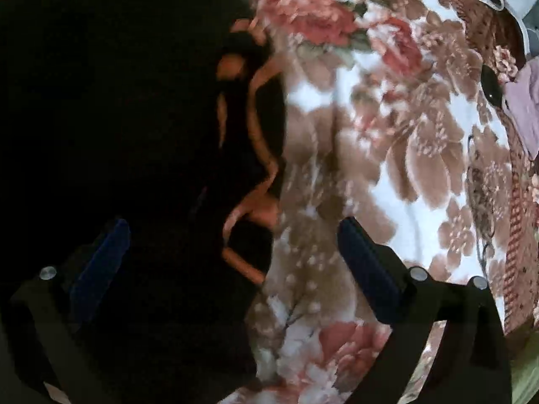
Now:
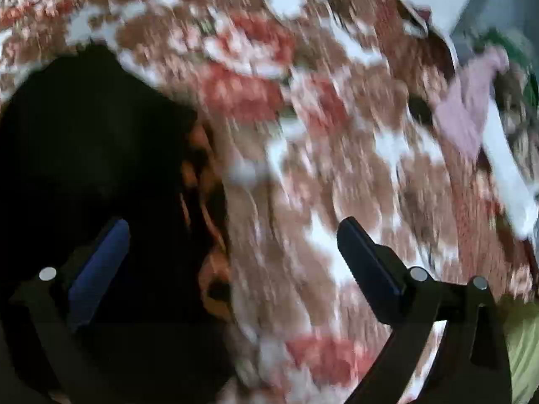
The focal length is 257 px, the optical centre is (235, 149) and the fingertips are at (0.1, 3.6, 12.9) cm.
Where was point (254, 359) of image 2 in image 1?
[275, 345]
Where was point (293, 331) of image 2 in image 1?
[331, 315]
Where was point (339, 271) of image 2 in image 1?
[400, 245]
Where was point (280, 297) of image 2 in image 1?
[326, 269]
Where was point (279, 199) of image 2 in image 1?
[345, 132]
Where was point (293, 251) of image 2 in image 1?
[353, 207]
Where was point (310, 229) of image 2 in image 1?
[376, 180]
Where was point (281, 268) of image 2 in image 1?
[334, 230]
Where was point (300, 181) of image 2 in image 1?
[371, 117]
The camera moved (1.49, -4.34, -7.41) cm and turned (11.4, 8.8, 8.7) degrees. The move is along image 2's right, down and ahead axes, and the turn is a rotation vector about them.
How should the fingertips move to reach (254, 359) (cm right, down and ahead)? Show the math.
Match in image 1: (275, 345)
Lens distortion: too large to triangulate
Estimated depth ≈ 20.6 cm
Right of the camera ≈ 2.0 cm
Down from the camera ≈ 22.5 cm
From the fingertips = (right, down, depth) − fingertips = (2.0, 22.5, 20.6) − (0.1, 3.6, 12.9) = (1.9, 18.9, 7.7) cm
Between the fingers? no
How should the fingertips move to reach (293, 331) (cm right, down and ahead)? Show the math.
Match in image 1: (331, 315)
Lens distortion: too large to triangulate
Estimated depth ≈ 23.0 cm
Right of the camera ≈ 6.5 cm
Down from the camera ≈ 20.5 cm
From the fingertips = (right, down, depth) − fingertips = (6.5, 20.5, 23.0) − (0.1, 3.6, 12.9) = (6.4, 16.9, 10.1) cm
Between the fingers? no
